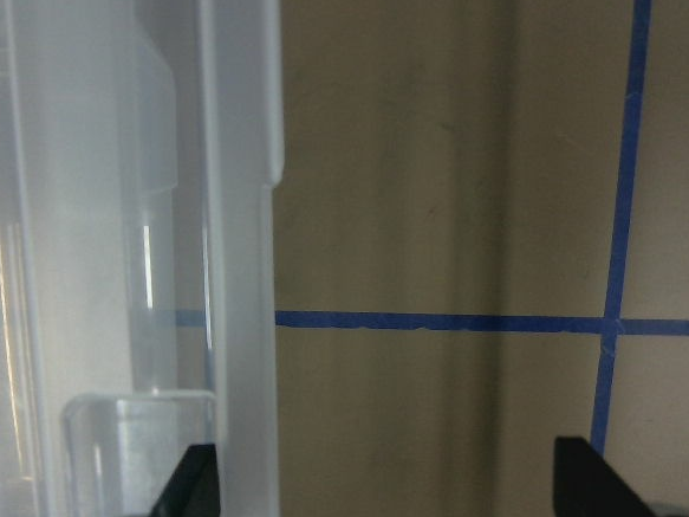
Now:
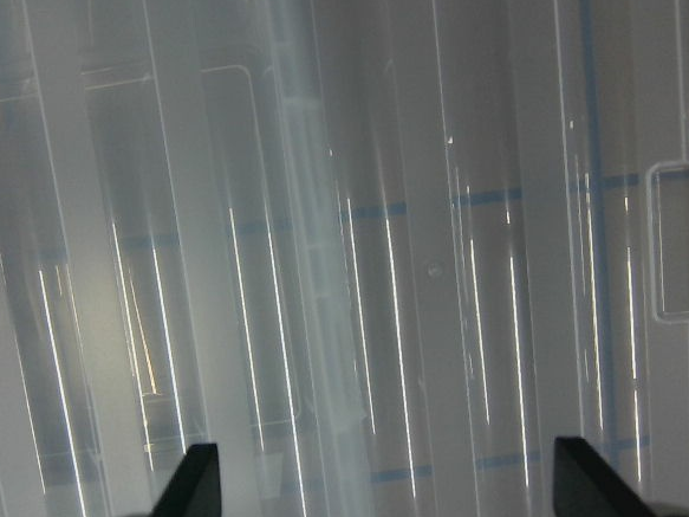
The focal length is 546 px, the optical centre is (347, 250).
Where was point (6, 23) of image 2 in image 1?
out of view
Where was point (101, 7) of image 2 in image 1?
out of view
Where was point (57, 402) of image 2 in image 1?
out of view
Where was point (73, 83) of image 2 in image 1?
out of view
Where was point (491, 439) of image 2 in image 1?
out of view
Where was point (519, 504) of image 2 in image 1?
out of view
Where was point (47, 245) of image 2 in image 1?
out of view
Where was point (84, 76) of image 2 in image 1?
out of view
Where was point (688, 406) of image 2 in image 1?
out of view
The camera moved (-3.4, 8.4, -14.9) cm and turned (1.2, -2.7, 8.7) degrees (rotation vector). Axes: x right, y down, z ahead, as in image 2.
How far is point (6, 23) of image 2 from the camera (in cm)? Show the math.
In image 1: out of view, so can't triangulate
Estimated depth: about 44.2 cm
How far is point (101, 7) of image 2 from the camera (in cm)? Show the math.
In image 1: out of view, so can't triangulate
Estimated depth: about 44.3 cm
